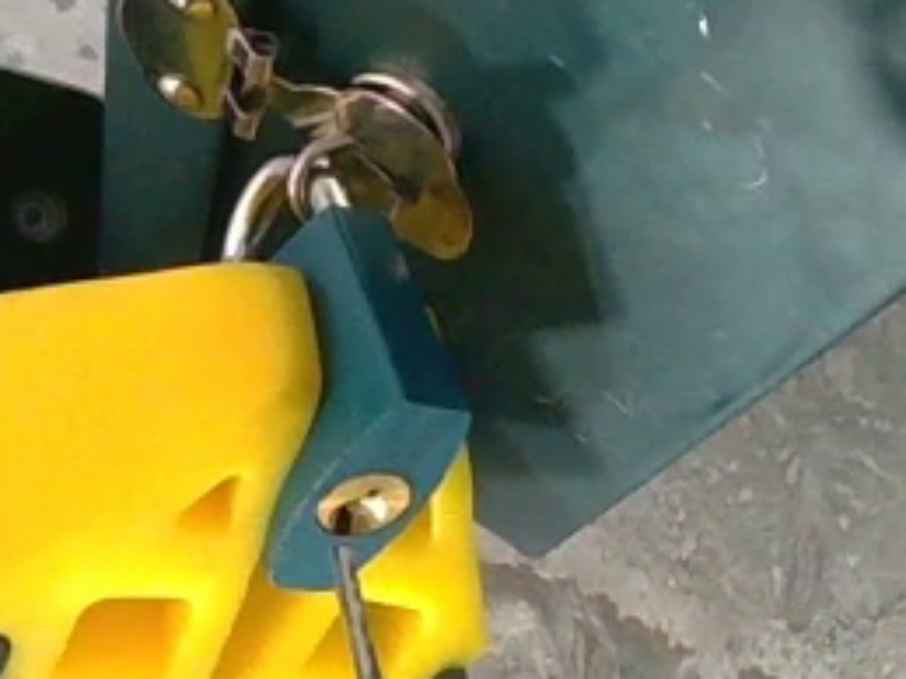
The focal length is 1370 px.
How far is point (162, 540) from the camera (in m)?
0.111
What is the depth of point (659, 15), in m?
0.096
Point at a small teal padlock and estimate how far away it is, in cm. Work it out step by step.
Pixel: (383, 442)
Edge pixels: (367, 563), (375, 213)
Apparent span = √((375 − 367)² + (563 − 213)²) = 350 px
Actual span ≈ 3.0 cm
Distance from the camera = focal length × actual span ÷ apparent span = 1370 × 3.0 ÷ 350 = 11.7 cm
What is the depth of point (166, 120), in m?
0.143
